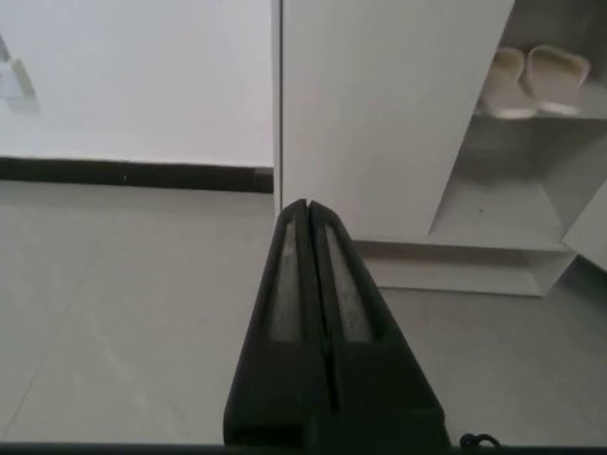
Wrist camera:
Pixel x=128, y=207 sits 37.3 in from the camera.
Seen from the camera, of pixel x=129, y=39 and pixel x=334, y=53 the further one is pixel x=129, y=39.
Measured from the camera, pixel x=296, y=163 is 23.8 in away.
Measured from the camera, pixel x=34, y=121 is 34.7 in away.
